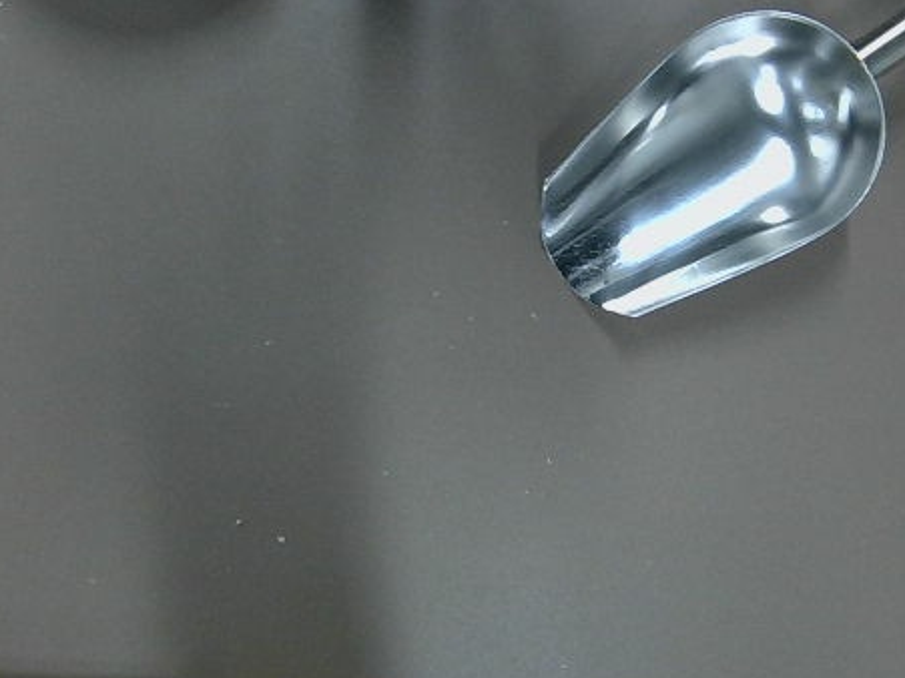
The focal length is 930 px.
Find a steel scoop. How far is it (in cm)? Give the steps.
Position in the image: (741, 149)
Edges: (760, 13), (856, 203)
Apparent size = √((856 - 760)² + (203 - 13)²) = 213 px
True size ≈ 8.6 cm
Distance from the camera = focal length · true size / apparent size = 930 · 8.6 / 213 = 37.5 cm
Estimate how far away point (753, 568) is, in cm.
39.8
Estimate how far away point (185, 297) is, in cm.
39.5
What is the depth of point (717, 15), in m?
0.415
